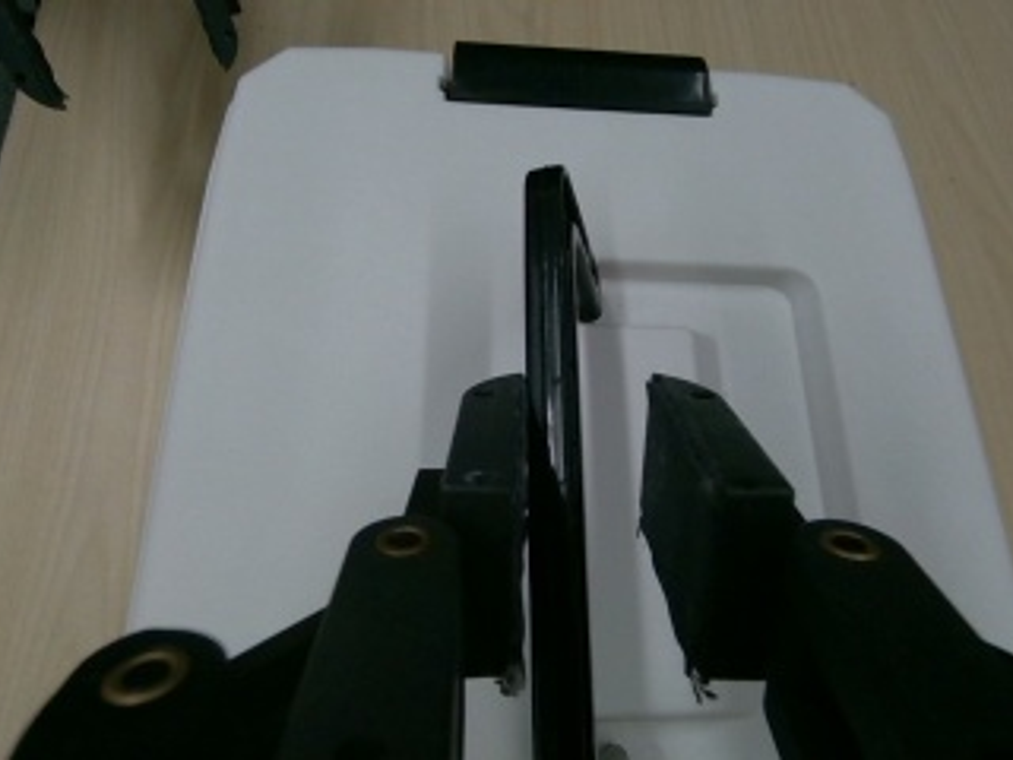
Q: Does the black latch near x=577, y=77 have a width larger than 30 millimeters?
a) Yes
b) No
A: b
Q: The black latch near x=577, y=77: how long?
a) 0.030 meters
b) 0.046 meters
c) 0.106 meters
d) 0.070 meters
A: d
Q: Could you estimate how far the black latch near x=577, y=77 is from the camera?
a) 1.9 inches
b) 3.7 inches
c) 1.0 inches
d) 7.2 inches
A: d
